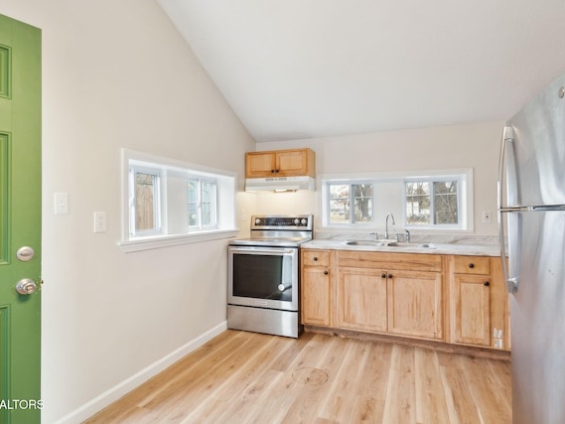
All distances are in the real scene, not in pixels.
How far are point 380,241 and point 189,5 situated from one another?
2.73 m

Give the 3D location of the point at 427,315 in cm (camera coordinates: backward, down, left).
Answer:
(-287, 89, -124)

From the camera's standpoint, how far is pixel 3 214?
1.31 metres

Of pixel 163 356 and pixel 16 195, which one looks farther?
pixel 163 356

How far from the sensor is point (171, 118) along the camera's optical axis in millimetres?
2547

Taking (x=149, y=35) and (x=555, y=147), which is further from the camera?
(x=149, y=35)

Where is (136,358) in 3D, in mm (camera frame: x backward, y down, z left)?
(-2224, 1007, 1002)

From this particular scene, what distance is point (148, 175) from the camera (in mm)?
2597

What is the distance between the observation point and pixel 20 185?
4.44 ft

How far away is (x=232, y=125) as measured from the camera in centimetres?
349

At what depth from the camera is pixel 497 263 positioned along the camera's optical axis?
2677 millimetres

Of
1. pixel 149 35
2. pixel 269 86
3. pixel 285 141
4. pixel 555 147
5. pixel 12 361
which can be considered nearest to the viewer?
pixel 555 147

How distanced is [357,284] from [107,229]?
215cm

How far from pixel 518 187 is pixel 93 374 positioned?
8.01ft

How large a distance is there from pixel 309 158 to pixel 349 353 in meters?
1.96

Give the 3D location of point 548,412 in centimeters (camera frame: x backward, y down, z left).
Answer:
(-121, 72, -95)

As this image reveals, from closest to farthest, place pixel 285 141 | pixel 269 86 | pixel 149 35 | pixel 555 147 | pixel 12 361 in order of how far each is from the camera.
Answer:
pixel 555 147, pixel 12 361, pixel 149 35, pixel 269 86, pixel 285 141

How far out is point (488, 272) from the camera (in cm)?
271

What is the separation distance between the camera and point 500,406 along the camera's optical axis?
206 centimetres

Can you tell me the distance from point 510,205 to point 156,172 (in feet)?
7.76

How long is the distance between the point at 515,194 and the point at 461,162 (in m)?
1.97

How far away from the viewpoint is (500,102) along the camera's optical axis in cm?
297

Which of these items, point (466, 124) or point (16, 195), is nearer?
point (16, 195)
